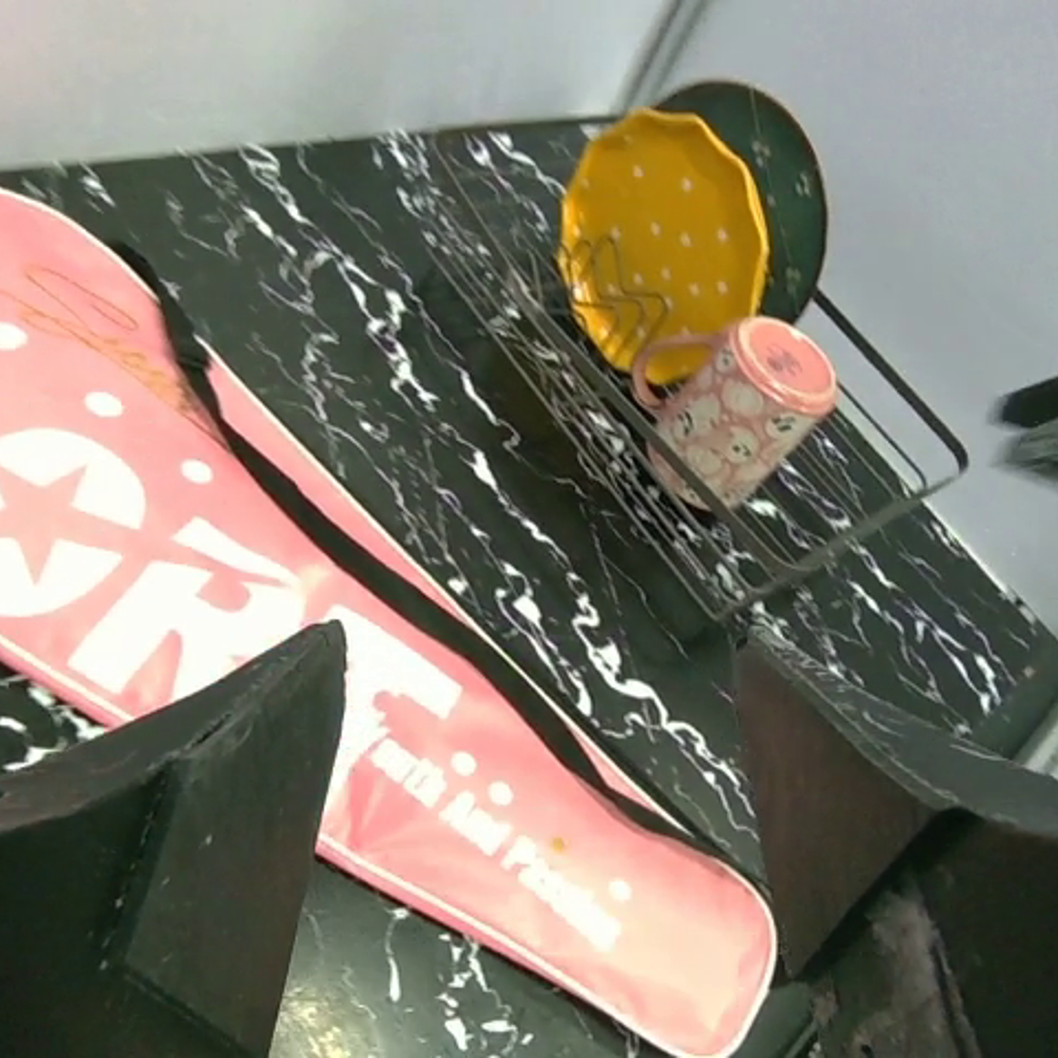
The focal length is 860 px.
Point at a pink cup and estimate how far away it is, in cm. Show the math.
Pixel: (743, 413)
Edge pixels: (672, 446), (795, 329)
Apparent size = √((795 − 672)² + (446 − 329)²) = 170 px
Physical size ≈ 11.4 cm
Depth = focal length × physical size / apparent size = 860 × 11.4 / 170 = 57.7 cm
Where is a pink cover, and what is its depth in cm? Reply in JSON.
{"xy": [51, 497], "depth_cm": 43.8}
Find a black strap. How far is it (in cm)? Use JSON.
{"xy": [351, 556], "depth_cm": 48.5}
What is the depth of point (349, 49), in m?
0.678
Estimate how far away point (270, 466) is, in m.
0.497
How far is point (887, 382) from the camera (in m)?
0.851
